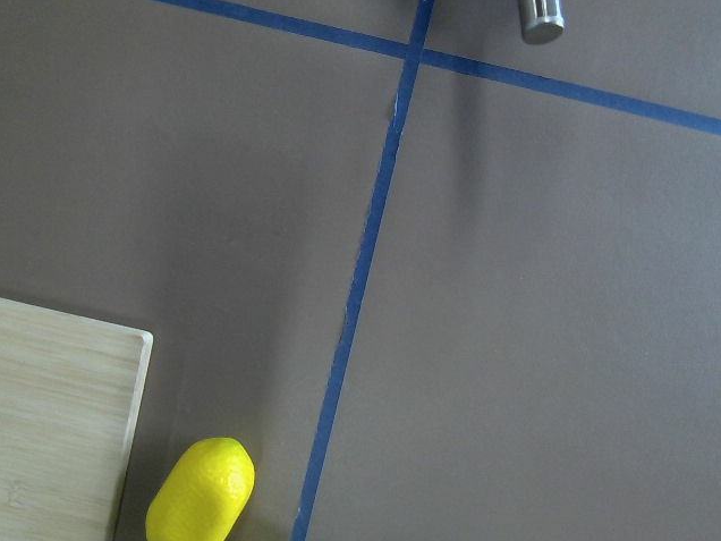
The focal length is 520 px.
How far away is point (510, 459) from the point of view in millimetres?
372

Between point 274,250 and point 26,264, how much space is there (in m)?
0.173

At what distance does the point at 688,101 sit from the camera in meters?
0.364

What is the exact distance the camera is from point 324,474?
37.2 centimetres

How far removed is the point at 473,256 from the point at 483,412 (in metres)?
0.110

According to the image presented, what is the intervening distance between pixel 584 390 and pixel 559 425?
0.031 meters

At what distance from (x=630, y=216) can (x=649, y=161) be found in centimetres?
4.0

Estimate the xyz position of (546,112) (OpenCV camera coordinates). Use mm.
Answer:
(130, -110, 364)

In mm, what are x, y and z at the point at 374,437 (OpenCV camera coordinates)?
(10, 118, 371)

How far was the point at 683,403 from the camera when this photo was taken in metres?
0.372

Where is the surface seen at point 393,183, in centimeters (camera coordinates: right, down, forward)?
(2.3, -6.1, 36.5)

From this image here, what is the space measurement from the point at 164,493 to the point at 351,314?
0.165 m

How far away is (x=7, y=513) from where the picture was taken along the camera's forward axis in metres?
0.360

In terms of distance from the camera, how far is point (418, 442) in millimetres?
372

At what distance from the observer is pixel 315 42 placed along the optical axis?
36.1 cm

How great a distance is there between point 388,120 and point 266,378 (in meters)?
0.199

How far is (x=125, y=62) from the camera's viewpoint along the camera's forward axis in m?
0.361

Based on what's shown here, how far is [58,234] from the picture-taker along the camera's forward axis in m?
0.365
